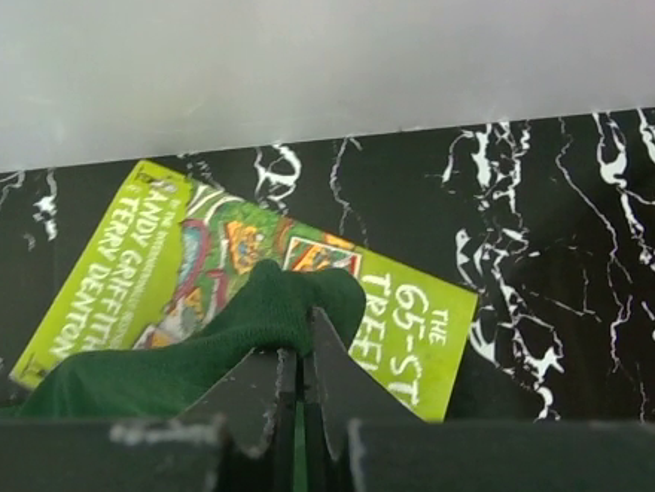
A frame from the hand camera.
Give me the range from the camera to the surface at (654,115).
=> 400 mm.
Is the camera more than 600 mm away from the surface at (489,276)?
=> no
need distance the surface at (131,303) to the surface at (137,81)
=> Roughly 107 mm in a straight line.
Please tell me the depth of the surface at (37,114) as seen from the camera.
=> 282 mm.
Is the surface at (384,117) farther from the camera than the surface at (137,81), or is it the other way around?
=> The more distant is the surface at (384,117).
How far away does the surface at (218,233) sit from the point where this was shot?
=> The depth is 302 mm.
What's the camera's distance to the surface at (131,303)?
=> It's roughly 282 mm from the lens.
